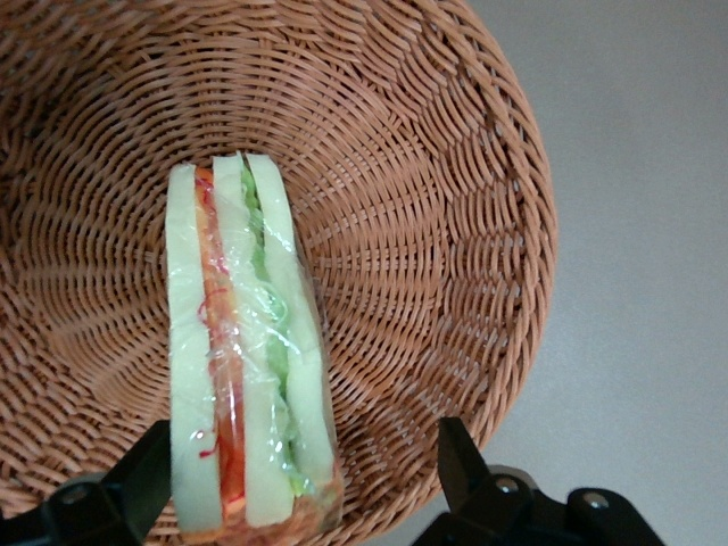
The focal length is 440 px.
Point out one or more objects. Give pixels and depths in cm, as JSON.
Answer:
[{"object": "sandwich", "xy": [246, 353], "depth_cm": 14.2}, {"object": "basket", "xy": [433, 228], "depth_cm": 22.7}]

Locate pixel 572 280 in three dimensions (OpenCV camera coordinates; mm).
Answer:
(117, 1, 249)

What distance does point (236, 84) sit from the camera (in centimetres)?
20.8

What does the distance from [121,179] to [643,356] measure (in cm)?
30.4

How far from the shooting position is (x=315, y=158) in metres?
0.21

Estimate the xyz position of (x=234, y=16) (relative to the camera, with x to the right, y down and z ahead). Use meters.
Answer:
(-0.060, -0.119, 0.198)

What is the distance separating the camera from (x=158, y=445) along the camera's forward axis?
129 mm

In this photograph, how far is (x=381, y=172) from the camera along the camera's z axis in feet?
0.72

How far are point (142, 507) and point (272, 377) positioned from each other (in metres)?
0.05

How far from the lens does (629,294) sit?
25.3cm

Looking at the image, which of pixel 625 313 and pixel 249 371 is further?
pixel 625 313

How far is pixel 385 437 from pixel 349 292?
7.8 centimetres

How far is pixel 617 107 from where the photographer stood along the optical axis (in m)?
0.23

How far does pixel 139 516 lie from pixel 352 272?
13.9 cm

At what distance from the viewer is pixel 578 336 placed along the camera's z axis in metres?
0.26

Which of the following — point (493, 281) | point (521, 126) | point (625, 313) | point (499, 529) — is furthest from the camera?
point (625, 313)

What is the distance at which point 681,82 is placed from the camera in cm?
23.1

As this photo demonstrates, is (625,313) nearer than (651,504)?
Yes
